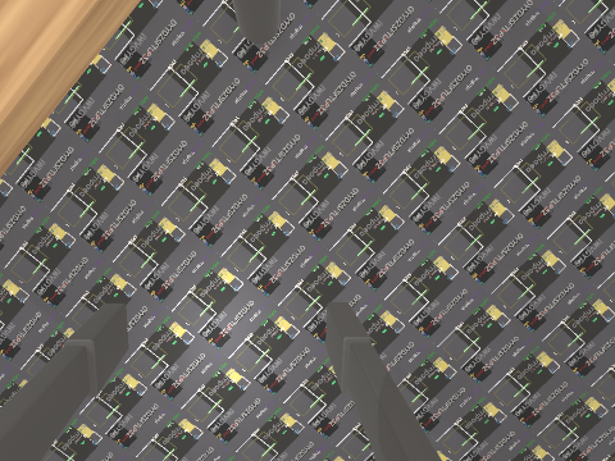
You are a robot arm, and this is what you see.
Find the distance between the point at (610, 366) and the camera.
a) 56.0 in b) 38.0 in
b)
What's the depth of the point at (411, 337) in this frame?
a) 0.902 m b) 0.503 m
a)
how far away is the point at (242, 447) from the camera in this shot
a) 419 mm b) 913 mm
b)
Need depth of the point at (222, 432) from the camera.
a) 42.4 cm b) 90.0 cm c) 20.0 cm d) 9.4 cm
b)
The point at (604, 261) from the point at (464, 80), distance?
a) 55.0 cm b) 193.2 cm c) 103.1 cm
a)
